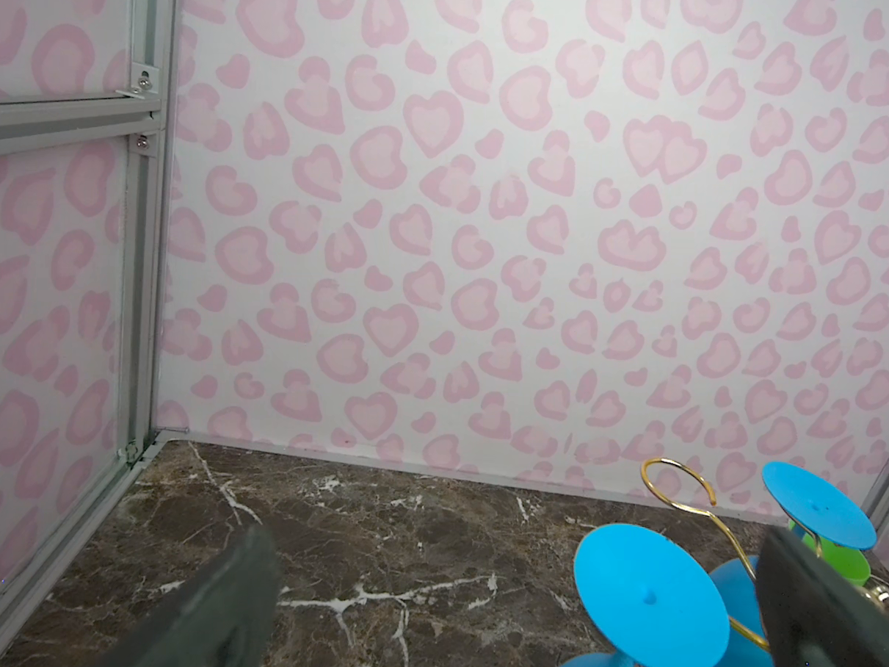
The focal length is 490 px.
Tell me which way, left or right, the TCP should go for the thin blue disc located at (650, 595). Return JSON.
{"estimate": "right"}
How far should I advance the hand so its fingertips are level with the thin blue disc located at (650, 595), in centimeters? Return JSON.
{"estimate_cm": 9.0}
